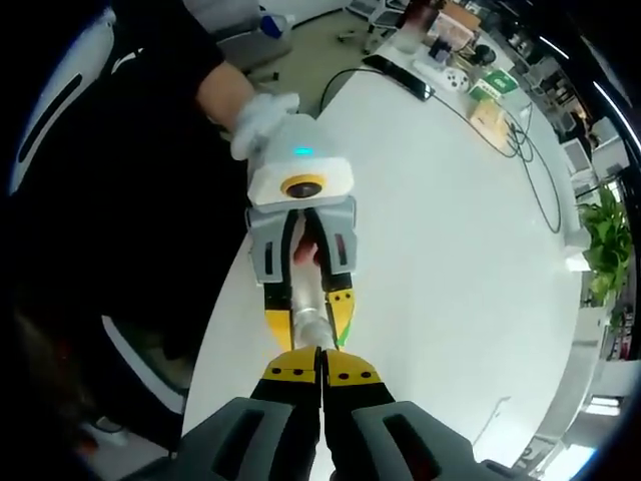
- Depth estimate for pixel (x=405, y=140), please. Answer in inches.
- 11.6in, roughly.
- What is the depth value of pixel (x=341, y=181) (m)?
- Roughly 0.135m from the viewpoint.
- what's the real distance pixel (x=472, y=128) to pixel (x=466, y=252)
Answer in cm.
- Best guess: 30.4cm.
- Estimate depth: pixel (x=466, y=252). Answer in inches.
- Pixel (x=466, y=252) sits about 11.1in away.
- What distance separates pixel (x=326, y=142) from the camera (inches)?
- Its depth is about 4.5in.
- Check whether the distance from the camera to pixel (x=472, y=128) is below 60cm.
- yes
